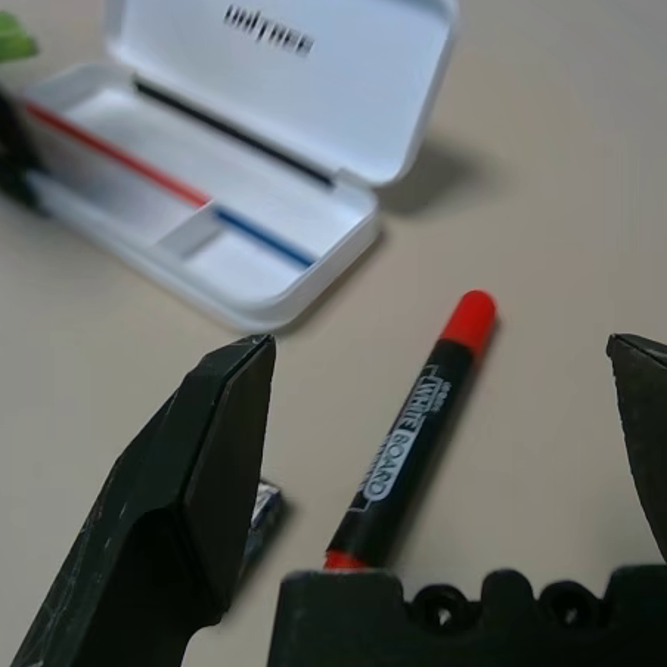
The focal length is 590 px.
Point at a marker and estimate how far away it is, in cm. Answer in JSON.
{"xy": [363, 540], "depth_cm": 18.0}
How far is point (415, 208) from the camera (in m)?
0.28
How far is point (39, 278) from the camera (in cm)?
24.1
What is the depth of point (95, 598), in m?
0.07
